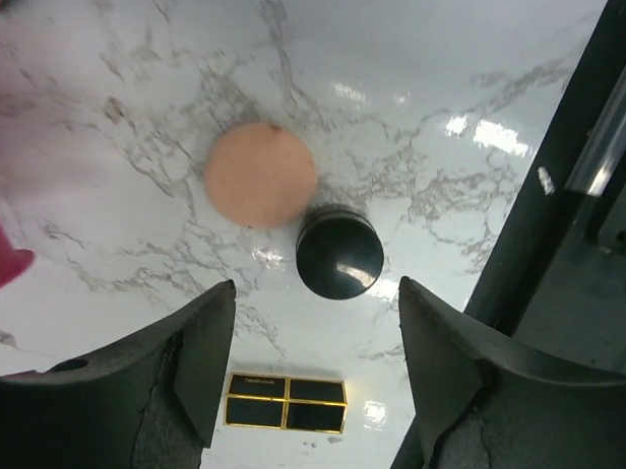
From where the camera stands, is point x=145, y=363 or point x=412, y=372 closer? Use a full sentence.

In this photo, of point x=145, y=363 and point x=412, y=372, the one closer to the camera is point x=145, y=363.

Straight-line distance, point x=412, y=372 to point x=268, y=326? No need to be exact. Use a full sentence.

In the real scene, point x=412, y=372 and point x=268, y=326 are separated by 5in, point to point.

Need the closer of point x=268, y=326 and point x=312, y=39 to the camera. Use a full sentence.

In the comparison between point x=268, y=326 and point x=312, y=39, the closer to the camera is point x=312, y=39.

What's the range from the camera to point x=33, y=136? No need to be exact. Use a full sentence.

From where the picture was taken, point x=33, y=136 is about 8in away.

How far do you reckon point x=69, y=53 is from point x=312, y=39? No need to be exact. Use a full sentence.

The segment joining point x=69, y=53 and point x=312, y=39 has a length of 5in.

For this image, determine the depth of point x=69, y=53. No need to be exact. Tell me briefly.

The camera is separated from point x=69, y=53 by 8in.

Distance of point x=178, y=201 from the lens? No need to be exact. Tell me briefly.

Point x=178, y=201 lies at roughly 9in from the camera.

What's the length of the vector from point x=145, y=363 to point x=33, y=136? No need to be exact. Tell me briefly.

The real-world distance between point x=145, y=363 and point x=33, y=136 is approximately 8in.

